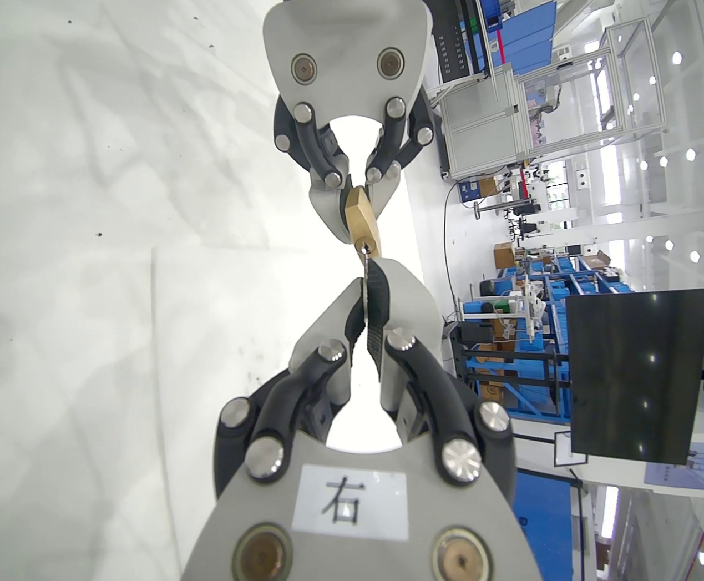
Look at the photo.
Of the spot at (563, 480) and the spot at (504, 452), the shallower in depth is the spot at (504, 452).
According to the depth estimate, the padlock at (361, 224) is 14.5 cm from the camera.
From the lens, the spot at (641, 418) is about 178.3 cm away.
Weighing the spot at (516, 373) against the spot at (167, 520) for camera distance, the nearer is the spot at (167, 520).
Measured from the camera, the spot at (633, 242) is 449.6 cm away.
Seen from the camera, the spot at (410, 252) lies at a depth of 48.9 cm.
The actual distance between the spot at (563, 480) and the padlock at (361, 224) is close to 404.2 cm.
